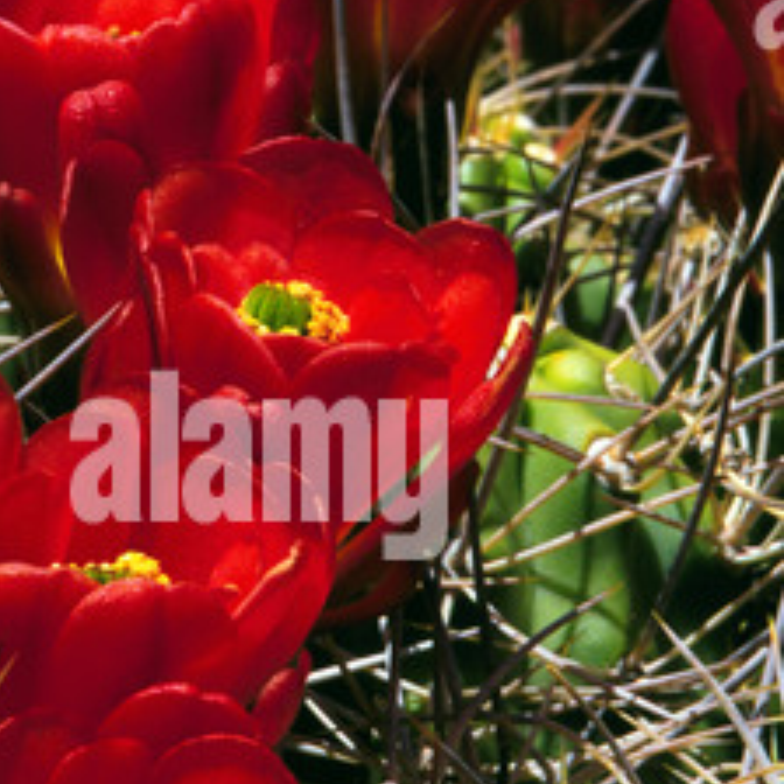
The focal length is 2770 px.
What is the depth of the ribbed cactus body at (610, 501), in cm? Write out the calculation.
Edges: (650, 368), (548, 653)
Real size ≈ 3.8 cm
Size in the image = √((650 - 548)² + (653 - 368)²) = 303 px
Distance from the camera = focal length · real size / size in the image = 2770 · 3.8 / 303 = 34.7 cm
